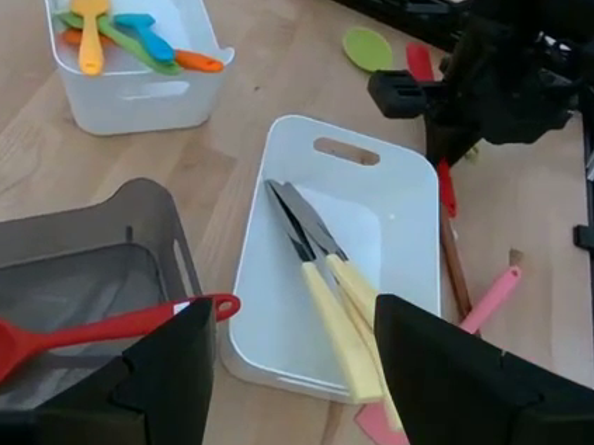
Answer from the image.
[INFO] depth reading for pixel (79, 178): 36 centimeters.
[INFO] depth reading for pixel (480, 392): 7 centimeters.
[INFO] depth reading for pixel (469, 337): 8 centimeters.
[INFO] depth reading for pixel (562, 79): 35 centimeters.
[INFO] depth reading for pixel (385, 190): 41 centimeters.
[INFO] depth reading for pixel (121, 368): 7 centimeters.
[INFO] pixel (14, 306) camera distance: 30 centimeters.
